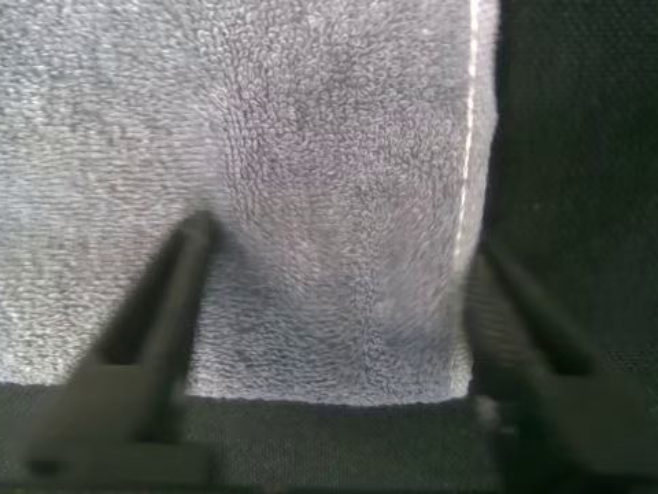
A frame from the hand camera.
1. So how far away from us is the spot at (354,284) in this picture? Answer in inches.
4.7 in
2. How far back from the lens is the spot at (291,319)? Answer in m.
0.123 m
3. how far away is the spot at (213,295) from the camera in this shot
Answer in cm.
12.3 cm
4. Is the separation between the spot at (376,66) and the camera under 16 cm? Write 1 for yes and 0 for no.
1
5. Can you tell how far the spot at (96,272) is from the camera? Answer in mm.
123 mm
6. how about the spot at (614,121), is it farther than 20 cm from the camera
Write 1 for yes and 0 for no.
0
